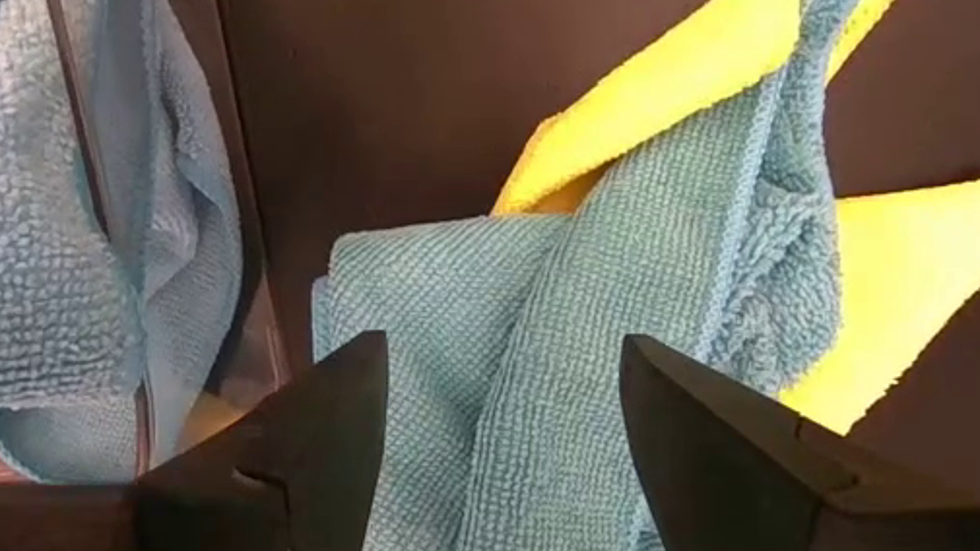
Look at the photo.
- Suppose the robot wants the blue towel near (6, 319) dead centre in its view. Should it rotate the camera right or left?
[A] left [B] right
- A
- To push the turquoise cloth near (687, 260) out of the shot without it ever being centred, should the camera turn right or left?
[A] right [B] left
- B
- Suppose you stand behind the camera facing the same way. Which shoulder, right or left, is the yellow microfiber towel near (928, 237) closer to?
[A] left [B] right
- B
